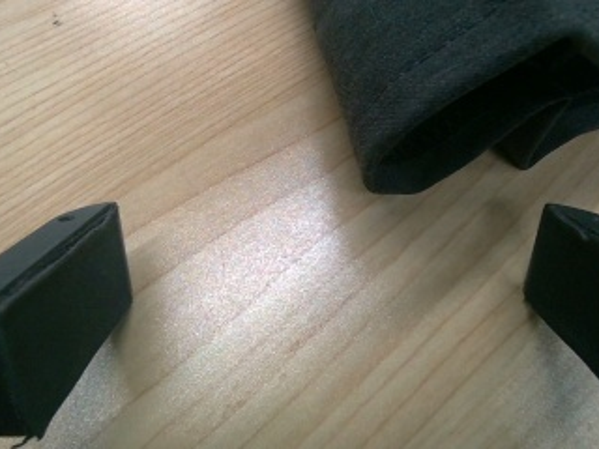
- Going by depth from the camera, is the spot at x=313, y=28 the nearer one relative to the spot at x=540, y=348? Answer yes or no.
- no
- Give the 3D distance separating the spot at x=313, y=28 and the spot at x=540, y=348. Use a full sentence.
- The straight-line distance between the spot at x=313, y=28 and the spot at x=540, y=348 is 11.6 centimetres.
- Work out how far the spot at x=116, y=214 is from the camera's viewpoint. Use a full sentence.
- The spot at x=116, y=214 lies at roughly 8.3 centimetres from the camera.
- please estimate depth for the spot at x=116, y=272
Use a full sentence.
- From where the picture was taken, the spot at x=116, y=272 is about 8.3 centimetres away.
